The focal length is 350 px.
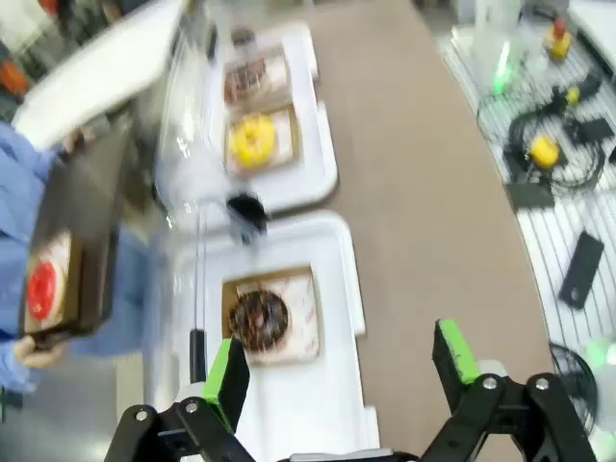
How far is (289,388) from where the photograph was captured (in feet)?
1.484

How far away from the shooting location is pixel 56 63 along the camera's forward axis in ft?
12.522

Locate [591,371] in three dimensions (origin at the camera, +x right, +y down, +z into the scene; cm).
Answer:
(48.8, 23.3, 42.0)

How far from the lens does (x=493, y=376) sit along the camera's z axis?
3.65 inches

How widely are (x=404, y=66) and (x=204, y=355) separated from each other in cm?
61.4

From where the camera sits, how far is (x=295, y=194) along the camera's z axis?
0.552 meters

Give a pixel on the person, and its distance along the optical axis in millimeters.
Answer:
(19, 184), 539 millimeters

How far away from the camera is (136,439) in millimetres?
80

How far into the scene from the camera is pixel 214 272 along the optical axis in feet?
1.817

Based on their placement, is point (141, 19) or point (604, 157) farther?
point (141, 19)

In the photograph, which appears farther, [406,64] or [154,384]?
[406,64]

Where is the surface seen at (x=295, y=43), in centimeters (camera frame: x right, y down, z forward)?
(-2.7, -43.7, 71.4)

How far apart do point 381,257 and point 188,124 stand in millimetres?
334

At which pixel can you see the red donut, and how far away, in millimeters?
(40,288), 420 millimeters

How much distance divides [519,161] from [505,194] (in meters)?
0.210

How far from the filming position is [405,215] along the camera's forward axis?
50.9 centimetres

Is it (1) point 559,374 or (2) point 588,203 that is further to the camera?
(2) point 588,203

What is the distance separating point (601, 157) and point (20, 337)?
1.154 meters

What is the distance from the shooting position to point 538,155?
586mm
